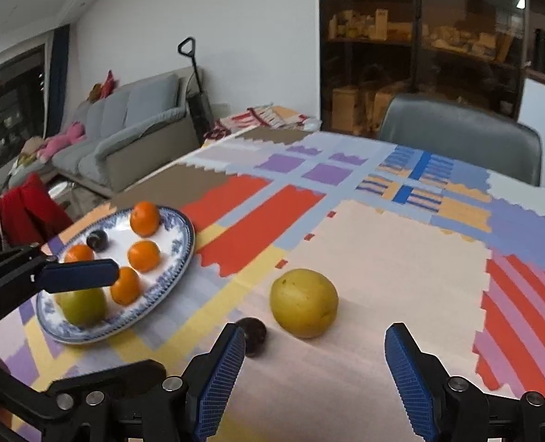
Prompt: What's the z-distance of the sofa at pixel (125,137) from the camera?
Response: around 162.3 cm

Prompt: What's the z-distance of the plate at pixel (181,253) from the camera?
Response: around 27.8 cm

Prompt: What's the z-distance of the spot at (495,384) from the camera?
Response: around 12.9 cm

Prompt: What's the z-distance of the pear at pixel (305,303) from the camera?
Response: around 17.4 cm

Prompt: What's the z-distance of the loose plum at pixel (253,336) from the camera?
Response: around 18.0 cm

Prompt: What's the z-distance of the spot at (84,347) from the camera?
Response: around 20.1 cm

